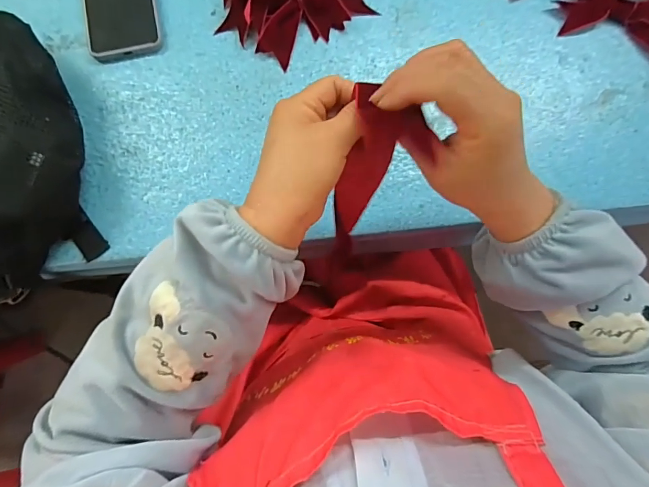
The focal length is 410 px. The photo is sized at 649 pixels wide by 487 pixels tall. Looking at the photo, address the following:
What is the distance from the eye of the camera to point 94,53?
0.419m

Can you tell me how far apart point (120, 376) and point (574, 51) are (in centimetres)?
52.5

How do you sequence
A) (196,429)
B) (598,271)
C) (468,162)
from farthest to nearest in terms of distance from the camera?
(196,429) > (598,271) > (468,162)

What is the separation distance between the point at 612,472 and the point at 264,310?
0.719 feet

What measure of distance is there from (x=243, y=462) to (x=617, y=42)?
1.777ft

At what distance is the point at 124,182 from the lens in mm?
413

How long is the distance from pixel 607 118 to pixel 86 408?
0.532 m

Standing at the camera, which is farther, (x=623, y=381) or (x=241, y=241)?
(x=623, y=381)

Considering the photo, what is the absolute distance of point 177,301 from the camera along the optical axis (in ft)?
0.858

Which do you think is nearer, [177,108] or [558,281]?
[558,281]

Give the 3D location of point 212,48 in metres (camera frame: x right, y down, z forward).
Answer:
(-0.122, -0.213, 0.430)

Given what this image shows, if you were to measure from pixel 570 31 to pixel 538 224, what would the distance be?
11.62 inches

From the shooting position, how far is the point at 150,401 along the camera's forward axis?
27.4cm

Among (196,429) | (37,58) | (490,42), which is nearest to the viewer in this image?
(196,429)

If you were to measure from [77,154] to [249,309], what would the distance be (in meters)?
0.238

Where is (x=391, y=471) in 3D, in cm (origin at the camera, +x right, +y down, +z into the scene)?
(3.6, 12.2, 23.4)

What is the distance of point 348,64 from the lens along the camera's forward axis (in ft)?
1.409

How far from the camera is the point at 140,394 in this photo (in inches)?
10.66

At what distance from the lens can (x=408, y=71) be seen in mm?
242

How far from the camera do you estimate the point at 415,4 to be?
44.0 cm

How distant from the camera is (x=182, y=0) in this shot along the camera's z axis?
437 millimetres

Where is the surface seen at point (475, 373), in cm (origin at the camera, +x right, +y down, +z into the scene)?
(10.9, 9.3, 30.8)

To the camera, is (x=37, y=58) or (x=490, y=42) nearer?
(x=37, y=58)
